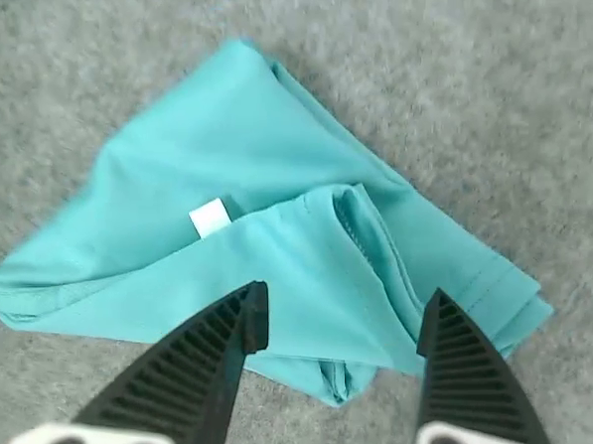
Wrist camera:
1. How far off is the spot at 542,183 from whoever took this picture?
About 22 cm.
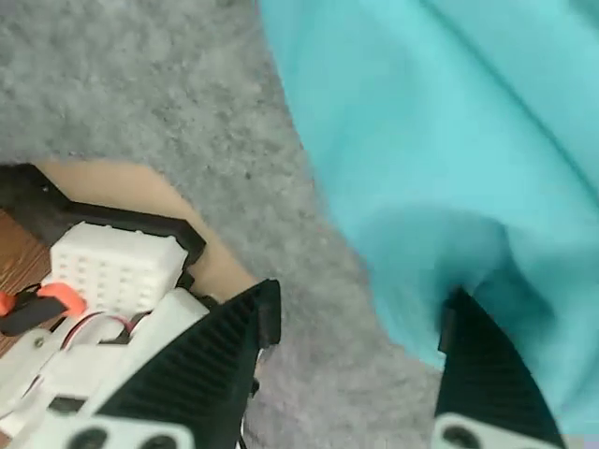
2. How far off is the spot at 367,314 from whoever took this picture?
About 15 cm.
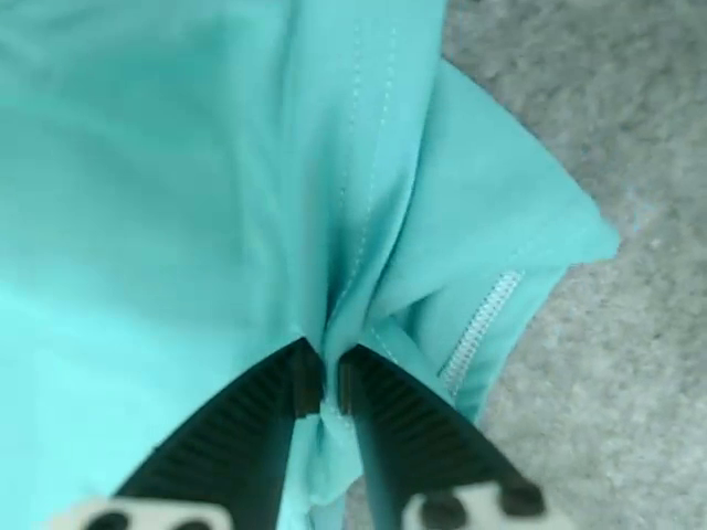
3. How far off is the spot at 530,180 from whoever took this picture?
About 13 cm.
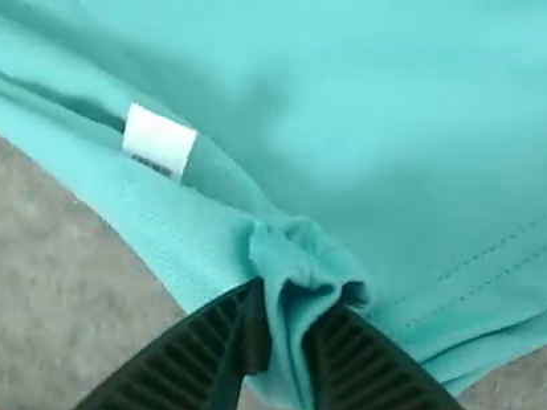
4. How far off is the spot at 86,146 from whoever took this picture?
About 17 cm.
